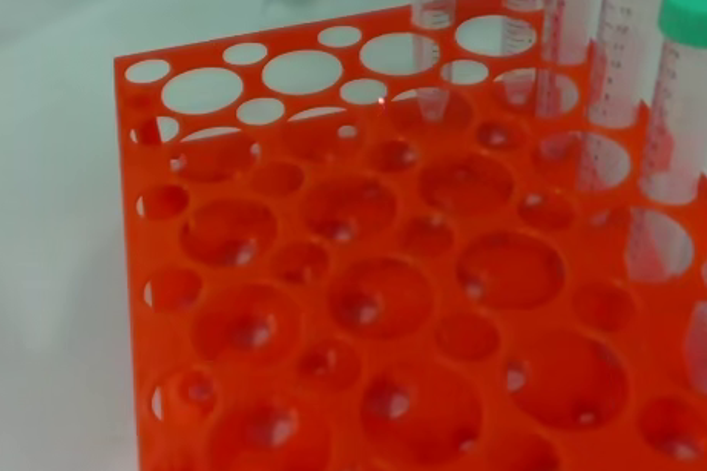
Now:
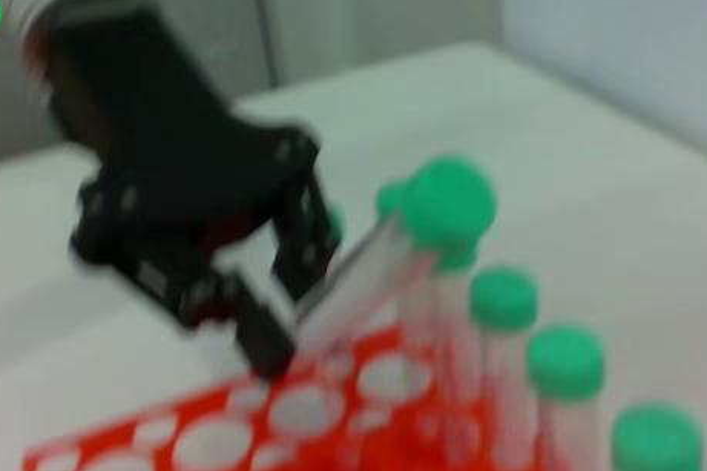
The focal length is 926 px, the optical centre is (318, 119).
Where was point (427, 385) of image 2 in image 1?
[527, 45]
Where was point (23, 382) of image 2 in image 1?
[112, 13]
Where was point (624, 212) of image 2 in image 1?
out of view
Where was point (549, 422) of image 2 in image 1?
[672, 69]
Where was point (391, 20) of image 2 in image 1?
out of view
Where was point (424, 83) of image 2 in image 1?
out of view
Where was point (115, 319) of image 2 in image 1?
out of view
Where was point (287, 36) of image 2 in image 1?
out of view
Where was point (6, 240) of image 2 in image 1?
out of view
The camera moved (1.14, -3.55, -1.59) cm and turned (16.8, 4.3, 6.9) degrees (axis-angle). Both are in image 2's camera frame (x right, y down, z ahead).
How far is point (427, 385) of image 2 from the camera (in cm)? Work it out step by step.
In image 1: (527, 45)
Lens distortion: small
Corrected for the turn = (527, 45) rotated by (-16.8, -4.3, -6.9) degrees = (464, 298)
Parallax in y = 298 - 385 = -87 px
Pixels from centre = 298 - 119 = 179 px
Depth = (focal length * move down - pixels from centre * move ahead) / parallax = (926 * (-3.55) - 179 * (-1.59)) / (-87) = (-3287.3 - (-284.61)) / (-87) = -3002.69 / (-87) = 34.5 cm
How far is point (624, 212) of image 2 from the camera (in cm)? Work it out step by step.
In image 1: out of view, so can't triangulate
Depth by eye ≈ 55.9 cm
